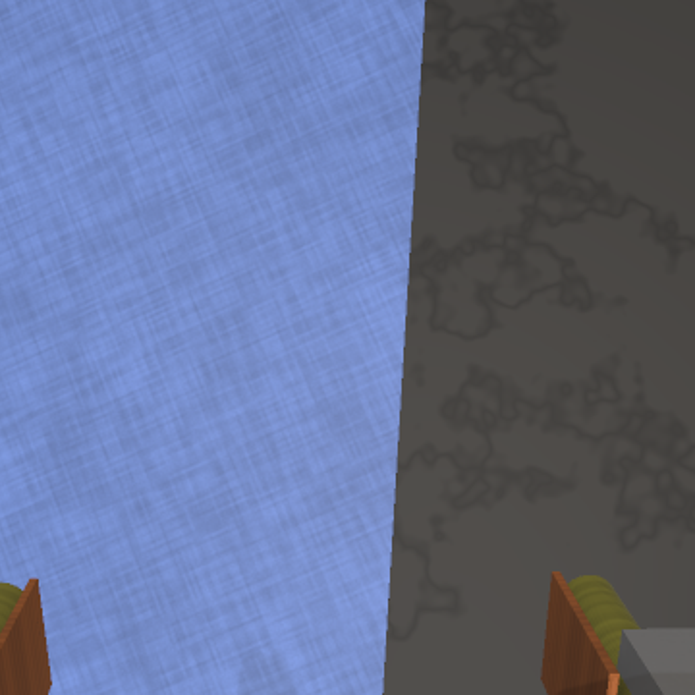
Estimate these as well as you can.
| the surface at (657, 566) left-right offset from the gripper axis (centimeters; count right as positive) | 10.9 |
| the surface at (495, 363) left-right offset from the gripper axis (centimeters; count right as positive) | 6.4 |
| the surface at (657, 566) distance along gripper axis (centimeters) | 8.2 |
